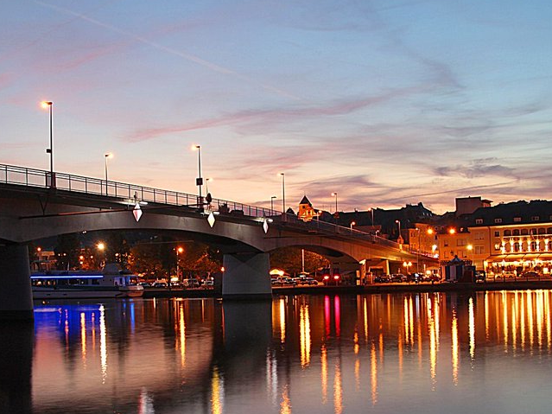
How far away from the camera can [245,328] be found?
51672mm

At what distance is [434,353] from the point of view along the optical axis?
111 ft

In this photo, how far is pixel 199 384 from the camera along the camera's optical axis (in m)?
26.0

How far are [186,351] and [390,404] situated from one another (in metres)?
17.7

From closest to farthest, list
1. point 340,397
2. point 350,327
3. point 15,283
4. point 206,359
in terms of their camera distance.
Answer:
point 340,397
point 206,359
point 350,327
point 15,283

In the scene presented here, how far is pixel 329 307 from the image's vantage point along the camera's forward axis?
7700 centimetres

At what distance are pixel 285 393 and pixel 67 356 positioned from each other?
52.0ft

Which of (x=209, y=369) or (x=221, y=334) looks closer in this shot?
(x=209, y=369)

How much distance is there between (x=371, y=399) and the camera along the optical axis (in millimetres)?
22128

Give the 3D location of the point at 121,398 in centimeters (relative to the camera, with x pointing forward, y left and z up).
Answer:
(2334, 437, -540)

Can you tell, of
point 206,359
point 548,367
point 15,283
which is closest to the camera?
point 548,367

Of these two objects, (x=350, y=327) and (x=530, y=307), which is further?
(x=530, y=307)

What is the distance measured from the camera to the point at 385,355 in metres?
33.2

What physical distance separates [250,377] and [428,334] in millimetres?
18388

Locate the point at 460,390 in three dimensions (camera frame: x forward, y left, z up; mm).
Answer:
(23588, -5141, -5134)

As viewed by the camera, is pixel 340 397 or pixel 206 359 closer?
pixel 340 397

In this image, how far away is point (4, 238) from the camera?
179 ft

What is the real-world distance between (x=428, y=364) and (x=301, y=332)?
17.4m

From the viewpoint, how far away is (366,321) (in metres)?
55.3

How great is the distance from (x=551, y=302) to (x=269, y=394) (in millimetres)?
57097

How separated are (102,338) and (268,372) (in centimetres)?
2055

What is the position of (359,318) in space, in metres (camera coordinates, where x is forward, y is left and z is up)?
(58.48, -5.81, -7.76)

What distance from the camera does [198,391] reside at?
24259 millimetres
